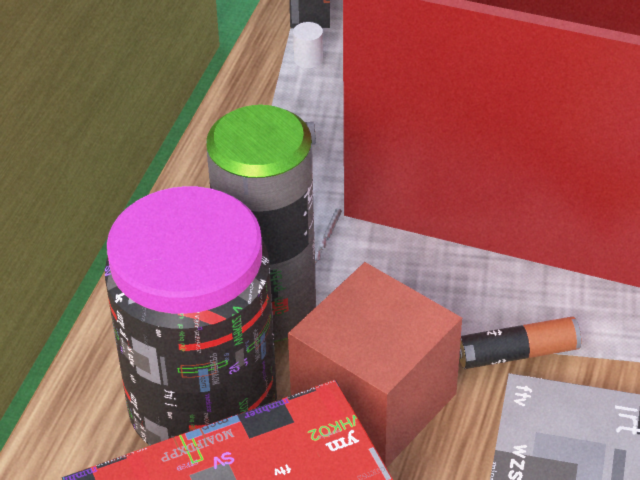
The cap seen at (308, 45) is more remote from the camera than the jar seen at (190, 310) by 28.8 cm.
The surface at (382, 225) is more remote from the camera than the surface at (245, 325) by 18.0 cm.
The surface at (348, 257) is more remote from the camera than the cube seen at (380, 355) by 13.2 cm.
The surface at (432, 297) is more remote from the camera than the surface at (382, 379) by 12.0 cm.
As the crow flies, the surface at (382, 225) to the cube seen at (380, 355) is 16.3 cm.
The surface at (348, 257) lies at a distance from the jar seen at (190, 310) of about 20.0 cm.
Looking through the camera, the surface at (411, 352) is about 76.7 cm away.
